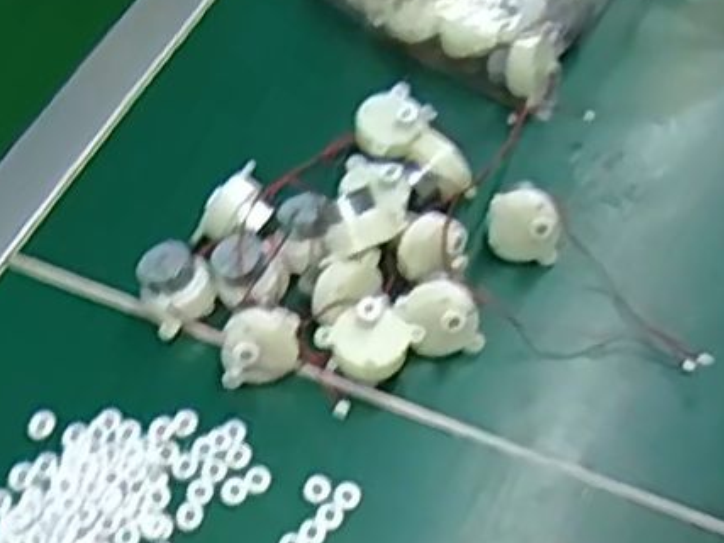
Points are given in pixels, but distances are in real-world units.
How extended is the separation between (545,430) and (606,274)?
0.089 m

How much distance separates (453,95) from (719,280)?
0.170 m

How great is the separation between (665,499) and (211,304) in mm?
209

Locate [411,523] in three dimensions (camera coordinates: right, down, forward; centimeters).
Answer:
(2.0, 10.1, 41.7)

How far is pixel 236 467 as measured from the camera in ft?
1.397

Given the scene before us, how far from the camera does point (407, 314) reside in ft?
1.467

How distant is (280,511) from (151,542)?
53 millimetres

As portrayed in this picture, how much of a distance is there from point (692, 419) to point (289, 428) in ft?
0.561

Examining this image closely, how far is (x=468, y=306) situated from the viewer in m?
0.448

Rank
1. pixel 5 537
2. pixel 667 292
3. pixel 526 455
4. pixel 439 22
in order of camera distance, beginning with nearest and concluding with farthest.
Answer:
pixel 5 537 < pixel 526 455 < pixel 667 292 < pixel 439 22

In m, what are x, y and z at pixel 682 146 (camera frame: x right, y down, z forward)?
(0.165, -0.064, 0.554)

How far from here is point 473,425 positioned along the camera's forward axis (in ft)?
1.453

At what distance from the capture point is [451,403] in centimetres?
44.9

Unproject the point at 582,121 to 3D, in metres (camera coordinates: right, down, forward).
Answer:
(0.113, -0.077, 0.550)

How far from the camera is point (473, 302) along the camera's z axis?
1.474ft

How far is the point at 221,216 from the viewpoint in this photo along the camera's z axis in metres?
0.485

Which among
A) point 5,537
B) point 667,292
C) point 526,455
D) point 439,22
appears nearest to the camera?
point 5,537

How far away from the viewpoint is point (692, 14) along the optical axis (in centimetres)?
62.5

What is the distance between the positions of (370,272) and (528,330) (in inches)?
3.05

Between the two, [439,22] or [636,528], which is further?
[439,22]

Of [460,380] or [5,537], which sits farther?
[460,380]

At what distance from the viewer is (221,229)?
484 mm
